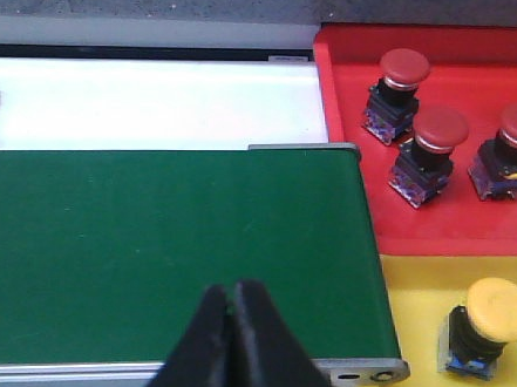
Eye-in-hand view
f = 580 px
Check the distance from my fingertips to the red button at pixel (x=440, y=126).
32.7 cm.
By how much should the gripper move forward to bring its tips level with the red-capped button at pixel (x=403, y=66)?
34.7 cm.
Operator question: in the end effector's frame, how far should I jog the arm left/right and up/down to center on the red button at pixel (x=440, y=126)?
14.1 cm right, 4.2 cm down.
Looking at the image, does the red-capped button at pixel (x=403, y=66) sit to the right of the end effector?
Yes.
